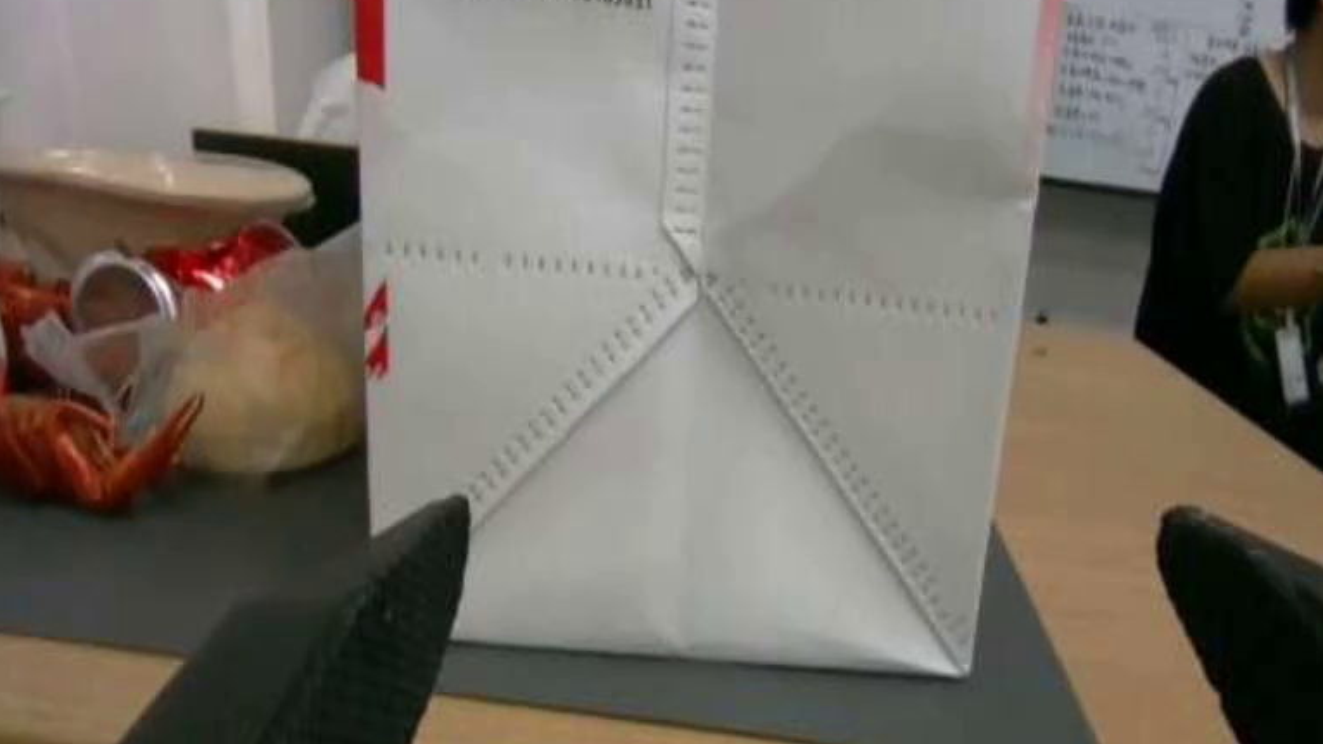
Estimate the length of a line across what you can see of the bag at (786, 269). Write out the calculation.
Actual span: about 19.0 cm
Endpoints: (365, 269), (1026, 269)
Apparent span = 1026 - 365 = 661 px
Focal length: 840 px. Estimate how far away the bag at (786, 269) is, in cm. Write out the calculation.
Depth = focal length * actual span / apparent span = 840 * 19.0 / 661 = 24.1 cm
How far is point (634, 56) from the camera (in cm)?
22.8
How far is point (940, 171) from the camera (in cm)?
23.5
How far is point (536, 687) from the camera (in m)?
0.245
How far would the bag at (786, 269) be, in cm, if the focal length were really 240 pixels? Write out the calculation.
Depth = focal length * actual span / apparent span = 240 * 19.0 / 661 = 6.9 cm
